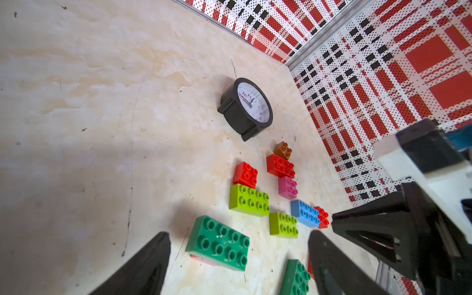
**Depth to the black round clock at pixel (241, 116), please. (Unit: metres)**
0.289m.

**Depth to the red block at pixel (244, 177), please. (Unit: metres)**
0.249m.

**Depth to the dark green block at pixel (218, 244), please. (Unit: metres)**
0.162m.

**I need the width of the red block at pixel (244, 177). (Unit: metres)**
0.036m.

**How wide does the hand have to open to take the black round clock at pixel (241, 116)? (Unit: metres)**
0.093m.

